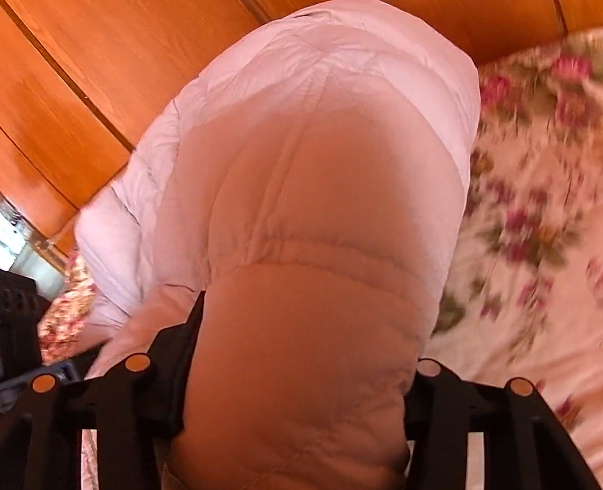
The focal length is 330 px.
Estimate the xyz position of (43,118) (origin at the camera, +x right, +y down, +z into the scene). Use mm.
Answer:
(-619, -298, 580)

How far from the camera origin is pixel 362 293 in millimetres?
81

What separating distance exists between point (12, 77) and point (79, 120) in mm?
250

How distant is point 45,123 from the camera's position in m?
0.592

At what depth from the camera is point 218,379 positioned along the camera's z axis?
0.073 metres

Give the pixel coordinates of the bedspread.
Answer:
[593,238]

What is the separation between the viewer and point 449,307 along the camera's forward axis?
176mm

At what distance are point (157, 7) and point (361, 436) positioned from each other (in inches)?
21.75

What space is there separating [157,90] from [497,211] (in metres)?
0.547

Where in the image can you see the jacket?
[309, 184]

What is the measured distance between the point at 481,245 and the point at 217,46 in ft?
1.462

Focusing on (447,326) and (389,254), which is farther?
(447,326)

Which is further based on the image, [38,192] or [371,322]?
[38,192]

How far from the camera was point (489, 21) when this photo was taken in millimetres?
310

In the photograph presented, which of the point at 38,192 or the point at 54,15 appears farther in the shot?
the point at 38,192

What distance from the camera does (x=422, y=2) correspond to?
0.318m

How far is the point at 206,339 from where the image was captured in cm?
8.1

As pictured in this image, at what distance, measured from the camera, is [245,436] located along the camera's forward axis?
0.065 meters

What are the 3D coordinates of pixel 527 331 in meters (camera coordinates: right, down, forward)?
(0.116, 0.046, 0.138)
